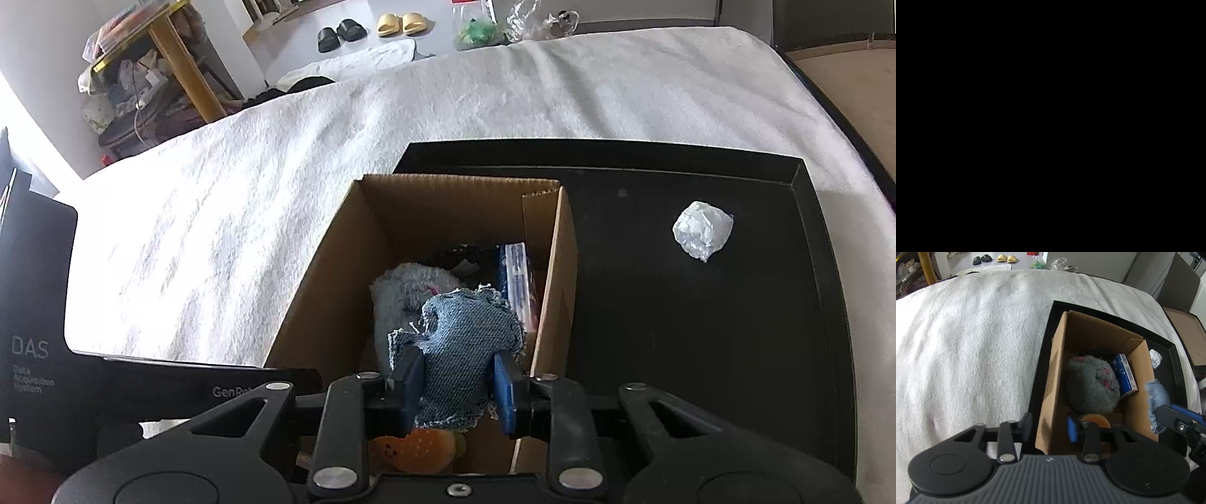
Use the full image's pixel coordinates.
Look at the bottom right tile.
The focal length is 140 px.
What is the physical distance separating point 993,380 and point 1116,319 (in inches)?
12.15

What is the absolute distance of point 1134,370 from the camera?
0.211m

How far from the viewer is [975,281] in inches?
13.71

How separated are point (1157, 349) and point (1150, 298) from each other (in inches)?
12.94

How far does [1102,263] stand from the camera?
38.90 inches

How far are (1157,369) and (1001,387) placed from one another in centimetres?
36.4

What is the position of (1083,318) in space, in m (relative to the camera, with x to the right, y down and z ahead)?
(0.046, -0.085, 0.181)

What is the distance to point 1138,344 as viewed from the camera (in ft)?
0.669

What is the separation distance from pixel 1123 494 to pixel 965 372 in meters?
0.269

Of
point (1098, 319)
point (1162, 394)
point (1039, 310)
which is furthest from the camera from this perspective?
point (1039, 310)

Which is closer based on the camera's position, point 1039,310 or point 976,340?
point 976,340

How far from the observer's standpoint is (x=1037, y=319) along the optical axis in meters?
0.300

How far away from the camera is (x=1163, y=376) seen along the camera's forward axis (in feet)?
0.941

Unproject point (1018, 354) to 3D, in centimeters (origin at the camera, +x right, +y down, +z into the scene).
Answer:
(-5.6, -4.7, 25.4)

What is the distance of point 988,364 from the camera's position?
0.789ft

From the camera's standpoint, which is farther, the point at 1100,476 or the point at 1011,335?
the point at 1011,335

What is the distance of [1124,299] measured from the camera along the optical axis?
396mm

